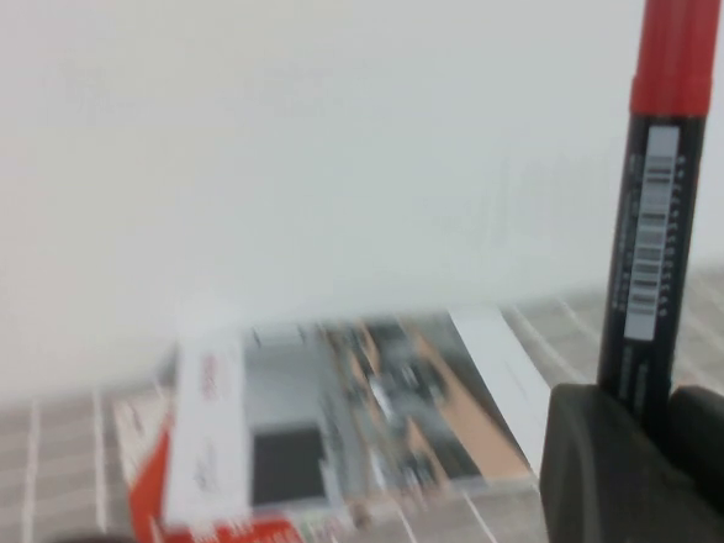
Prompt: What is the range offset of the spot at x=269, y=38 behind the spot at x=641, y=183? [millimeters] Reply in plain English.
Response: The spot at x=269, y=38 is 443 mm farther back.

Prompt: Range to the spot at x=267, y=167? [millimeters] Reply in plain English.
Response: Somewhere near 592 mm.

Prompt: For the log: distance between the spot at x=186, y=536 and the spot at x=267, y=167? [millimeters] Reply in plain English.
Response: About 281 mm.

